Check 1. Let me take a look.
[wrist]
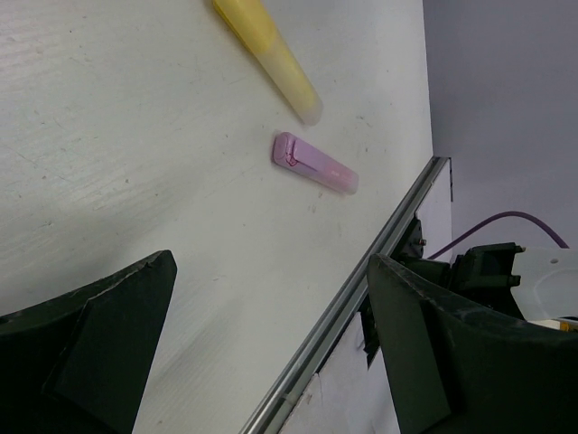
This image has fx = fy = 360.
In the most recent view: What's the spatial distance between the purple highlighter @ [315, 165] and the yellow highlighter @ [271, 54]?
The 3D distance between the purple highlighter @ [315, 165] and the yellow highlighter @ [271, 54] comes to 8.5 cm.
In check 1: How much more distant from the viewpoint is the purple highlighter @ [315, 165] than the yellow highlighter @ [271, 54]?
The purple highlighter @ [315, 165] sits deeper in the scene than the yellow highlighter @ [271, 54], by 4.9 cm.
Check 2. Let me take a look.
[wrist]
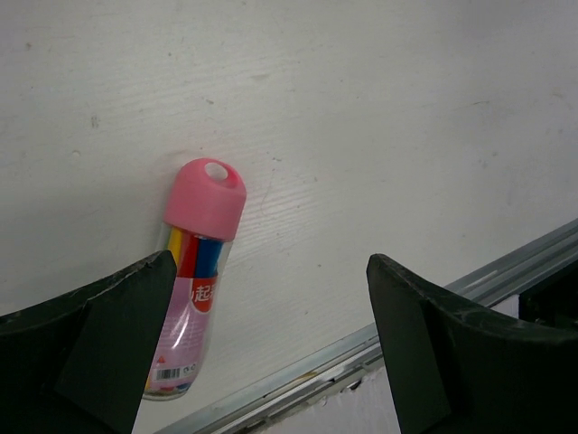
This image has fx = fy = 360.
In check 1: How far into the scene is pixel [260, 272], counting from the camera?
The distance between the lens and pixel [260, 272] is 25.6 cm.
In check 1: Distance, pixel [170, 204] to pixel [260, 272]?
Between pixel [170, 204] and pixel [260, 272], the distance is 9.2 cm.
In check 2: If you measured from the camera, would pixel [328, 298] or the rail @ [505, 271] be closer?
Between pixel [328, 298] and the rail @ [505, 271], the one closer to the camera is pixel [328, 298].
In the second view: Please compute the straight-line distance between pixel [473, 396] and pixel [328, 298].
The 3D distance between pixel [473, 396] and pixel [328, 298] comes to 21.4 cm.
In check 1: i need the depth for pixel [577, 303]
Pixel [577, 303] is at a depth of 33.3 cm.
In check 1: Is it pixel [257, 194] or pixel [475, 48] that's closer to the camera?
Looking at pixel [257, 194] and pixel [475, 48], the camera sits closer to pixel [257, 194].
